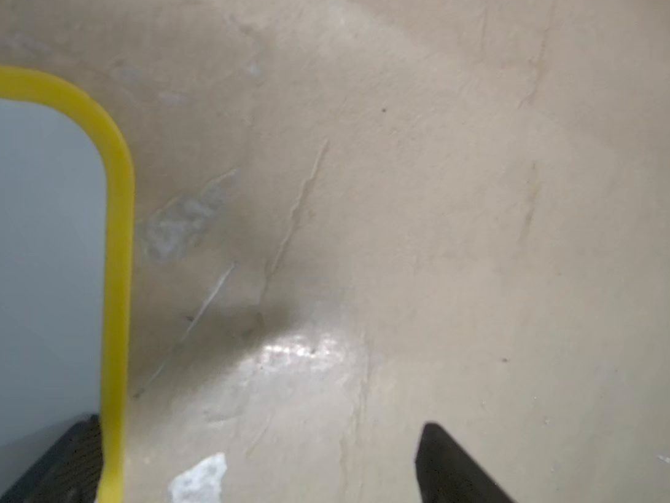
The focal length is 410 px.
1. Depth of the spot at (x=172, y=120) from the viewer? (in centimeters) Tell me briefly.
The spot at (x=172, y=120) is at a depth of 8.5 cm.
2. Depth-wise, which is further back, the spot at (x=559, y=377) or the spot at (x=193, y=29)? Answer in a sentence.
Given the spot at (x=559, y=377) and the spot at (x=193, y=29), the farther one from the lens is the spot at (x=559, y=377).
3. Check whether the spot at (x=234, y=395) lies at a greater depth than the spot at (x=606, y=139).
no
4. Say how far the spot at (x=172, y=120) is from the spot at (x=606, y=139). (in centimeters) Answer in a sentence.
A straight line from the spot at (x=172, y=120) to the spot at (x=606, y=139) would be 15.7 cm long.
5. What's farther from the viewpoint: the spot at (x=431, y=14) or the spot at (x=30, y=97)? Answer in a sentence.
Comparing how far the spot at (x=431, y=14) and the spot at (x=30, y=97) are from the camera, the farther is the spot at (x=431, y=14).
